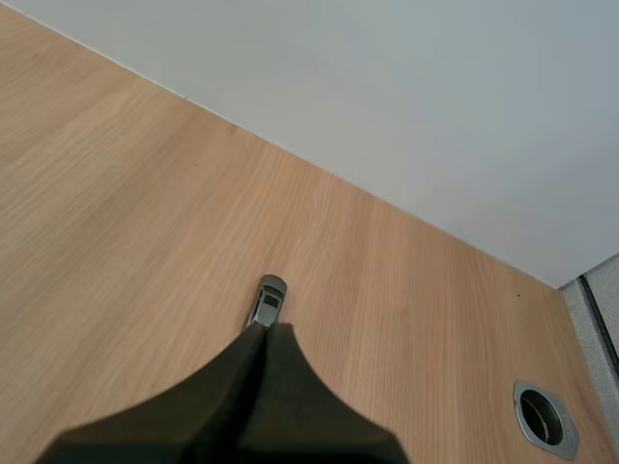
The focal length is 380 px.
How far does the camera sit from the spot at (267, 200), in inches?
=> I'd estimate 17.2 inches.
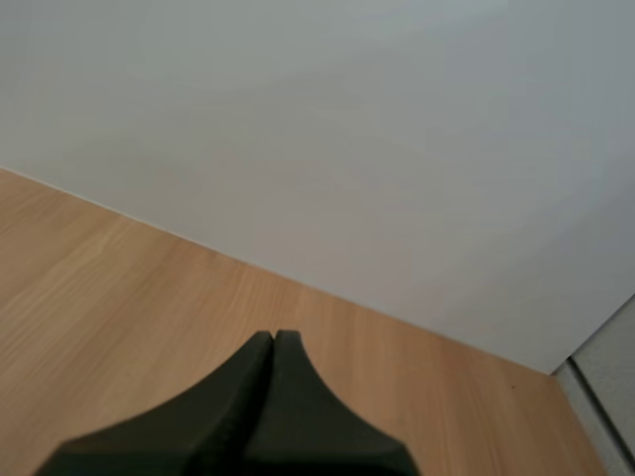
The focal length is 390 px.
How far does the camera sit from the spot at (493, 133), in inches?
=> I'd estimate 16.4 inches.
